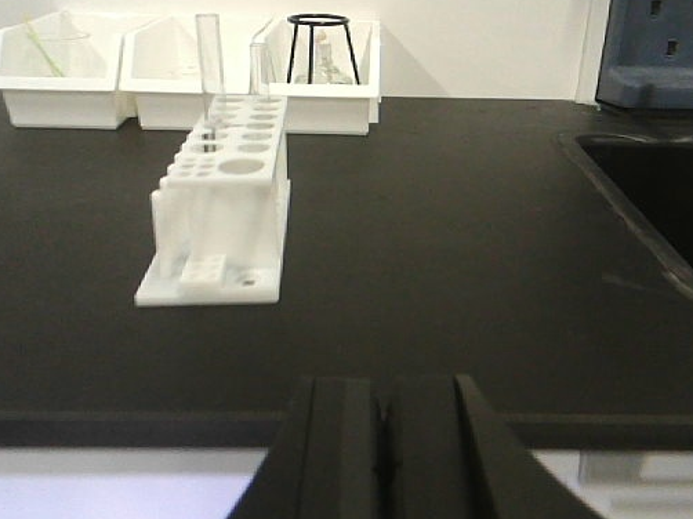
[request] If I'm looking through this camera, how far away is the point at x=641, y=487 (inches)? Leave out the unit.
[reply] 16.8
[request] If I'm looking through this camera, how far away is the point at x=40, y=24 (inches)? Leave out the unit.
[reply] 36.9
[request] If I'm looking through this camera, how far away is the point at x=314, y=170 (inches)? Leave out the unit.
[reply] 29.5
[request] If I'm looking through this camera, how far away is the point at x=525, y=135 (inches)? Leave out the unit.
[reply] 34.3
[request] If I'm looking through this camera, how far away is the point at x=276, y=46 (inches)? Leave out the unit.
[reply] 37.1
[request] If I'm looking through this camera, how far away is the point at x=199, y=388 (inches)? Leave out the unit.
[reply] 16.1
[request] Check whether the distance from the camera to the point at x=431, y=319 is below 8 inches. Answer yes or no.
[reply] No
